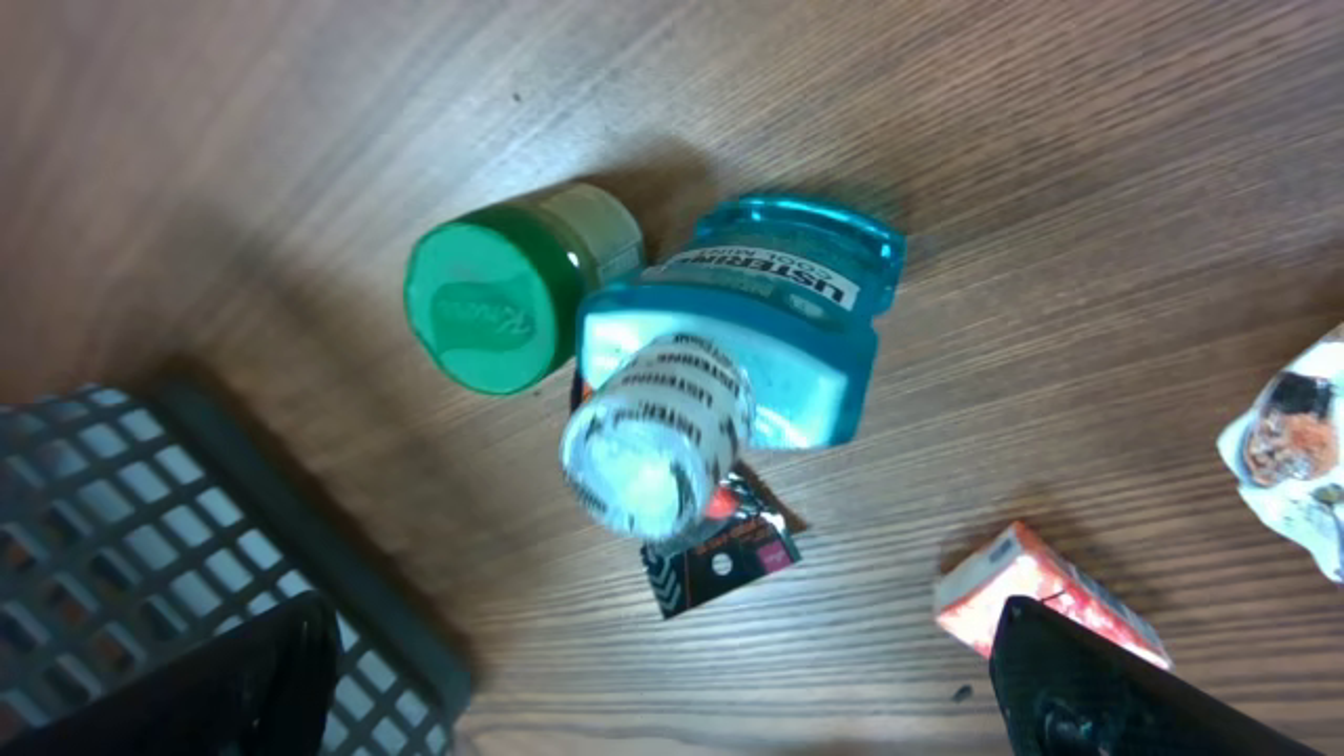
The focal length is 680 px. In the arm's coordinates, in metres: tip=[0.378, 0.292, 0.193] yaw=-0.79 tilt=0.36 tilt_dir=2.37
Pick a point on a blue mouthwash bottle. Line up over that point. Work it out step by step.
Blue mouthwash bottle: at (725, 337)
Where the gripper would land: (762, 436)
Gap right in the image ≈ -0.013 m
Gap up in the image ≈ 0.014 m
Image right, in the arm's axes = (cos(yaw), sin(yaw)) = (cos(-0.79), sin(-0.79)) = (0.704, -0.710)
Image up, in the arm's axes = (-sin(yaw), cos(yaw)) = (0.710, 0.704)
Move = gap right × image right + gap up × image up = -0.013 × (0.704, -0.710) + 0.014 × (0.710, 0.704) = (0.001, 0.019) m
Goal = tip + move = (0.378, 0.292) + (0.001, 0.019) = (0.379, 0.311) m
Distance to move = √(0.001² + 0.019²) = 0.019 m
Lined up before the move (within 0.02 m)? 0.019 < 0.02, so yes
